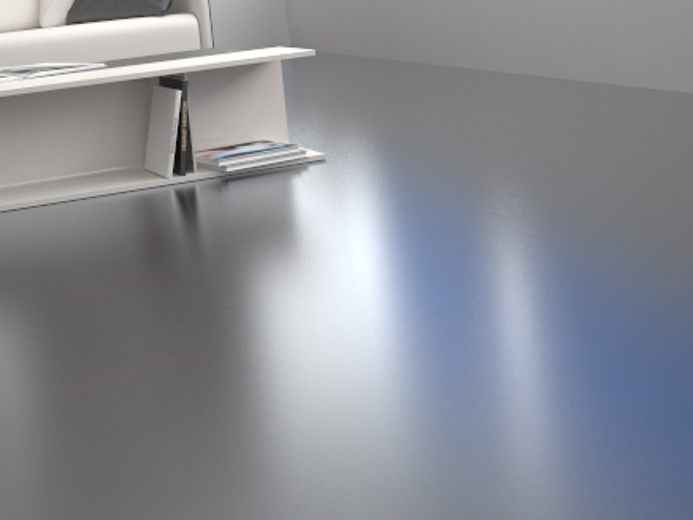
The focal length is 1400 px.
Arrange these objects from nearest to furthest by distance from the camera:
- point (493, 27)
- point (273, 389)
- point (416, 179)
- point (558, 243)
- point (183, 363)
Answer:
point (273, 389) → point (183, 363) → point (558, 243) → point (416, 179) → point (493, 27)

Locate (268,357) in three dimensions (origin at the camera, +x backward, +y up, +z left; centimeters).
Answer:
(-218, -14, 12)

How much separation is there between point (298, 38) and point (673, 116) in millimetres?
4246

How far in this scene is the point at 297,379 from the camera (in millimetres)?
2066

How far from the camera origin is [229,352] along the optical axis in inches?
87.6

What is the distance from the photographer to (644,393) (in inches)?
74.1

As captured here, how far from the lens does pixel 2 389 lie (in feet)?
7.04

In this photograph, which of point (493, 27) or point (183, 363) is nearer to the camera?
point (183, 363)

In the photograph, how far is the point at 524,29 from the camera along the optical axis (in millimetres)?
5625

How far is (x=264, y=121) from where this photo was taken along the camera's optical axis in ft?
13.8

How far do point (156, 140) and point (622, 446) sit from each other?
2.44 metres

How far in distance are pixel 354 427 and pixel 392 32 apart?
518cm

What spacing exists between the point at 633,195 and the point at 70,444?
162 centimetres

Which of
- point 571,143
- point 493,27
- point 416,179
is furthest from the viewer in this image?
point 493,27

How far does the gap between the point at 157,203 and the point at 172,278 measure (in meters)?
0.84

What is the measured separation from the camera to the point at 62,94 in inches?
156

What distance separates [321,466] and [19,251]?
159cm

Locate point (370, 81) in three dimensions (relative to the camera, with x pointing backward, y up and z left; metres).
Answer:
(-6.01, 0.76, -0.11)

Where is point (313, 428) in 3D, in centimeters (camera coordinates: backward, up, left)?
(-186, -21, 4)

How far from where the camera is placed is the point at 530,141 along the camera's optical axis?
13.0 ft

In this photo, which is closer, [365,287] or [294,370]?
[294,370]

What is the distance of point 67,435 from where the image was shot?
1.92 m
